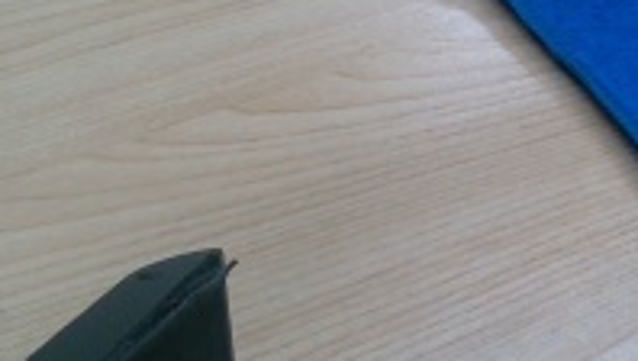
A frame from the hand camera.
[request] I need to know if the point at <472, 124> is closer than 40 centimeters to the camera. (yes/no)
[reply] Yes
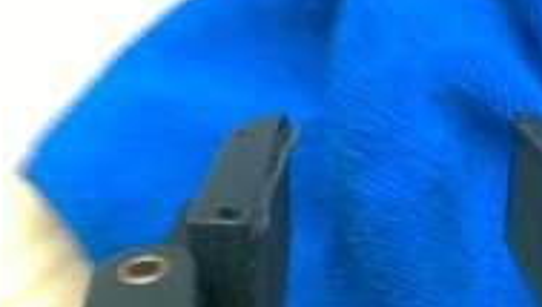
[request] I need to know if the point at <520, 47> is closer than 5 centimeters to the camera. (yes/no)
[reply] No
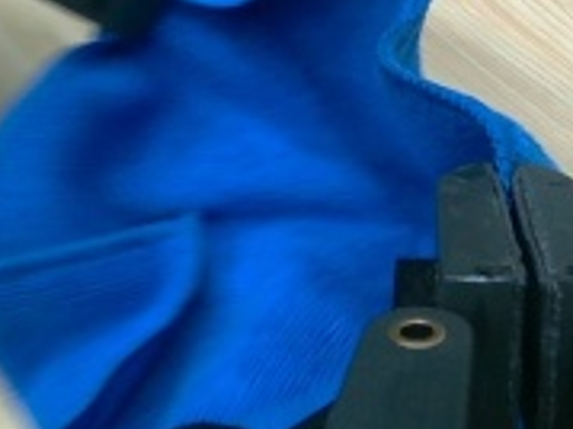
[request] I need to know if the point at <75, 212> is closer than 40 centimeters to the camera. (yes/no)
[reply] Yes
